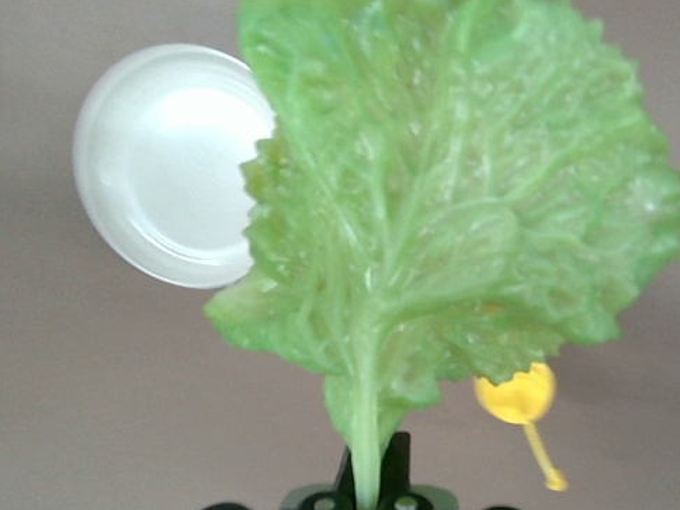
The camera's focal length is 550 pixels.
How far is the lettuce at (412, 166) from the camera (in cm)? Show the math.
Actual size ≈ 10.7 cm
Edges: (214, 322), (597, 22)
Size in the image = √((597 − 214)² + (322 − 22)²) = 487 px
Distance = focal length × actual size ÷ size in the image = 550 × 10.7 ÷ 487 = 12.1 cm
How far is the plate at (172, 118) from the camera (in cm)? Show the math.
Actual size ≈ 19.4 cm
Edges: (150, 275), (187, 44)
Size in the image = √((187 − 150)² + (275 − 44)²) = 234 px
Distance = focal length × actual size ÷ size in the image = 550 × 19.4 ÷ 234 = 45.6 cm
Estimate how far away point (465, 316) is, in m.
0.132
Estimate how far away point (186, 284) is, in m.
0.469
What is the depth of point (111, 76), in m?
0.435
